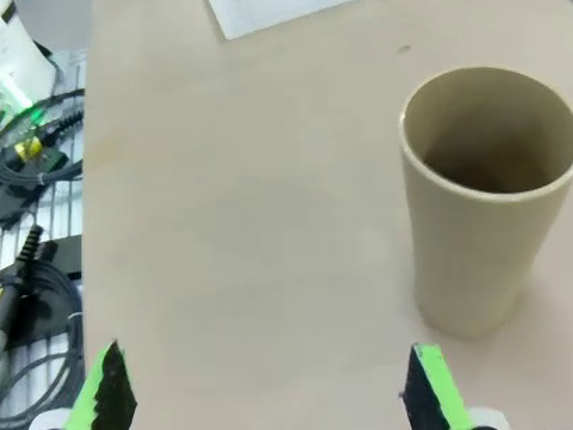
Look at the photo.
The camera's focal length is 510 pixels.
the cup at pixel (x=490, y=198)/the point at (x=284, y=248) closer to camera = cup at pixel (x=490, y=198)
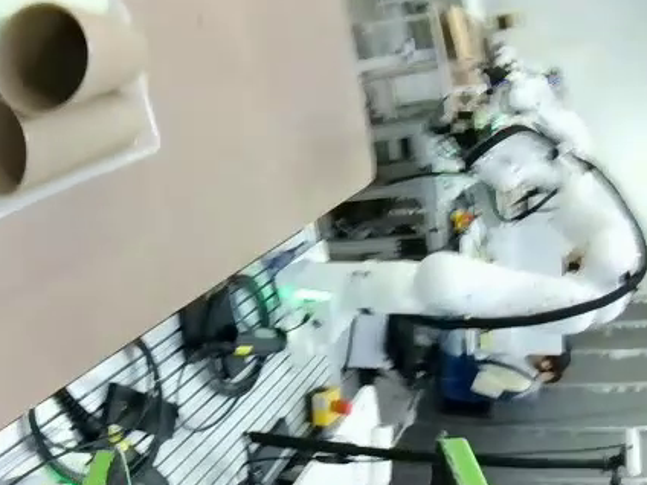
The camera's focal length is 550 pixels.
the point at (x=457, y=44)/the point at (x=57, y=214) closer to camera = point at (x=57, y=214)
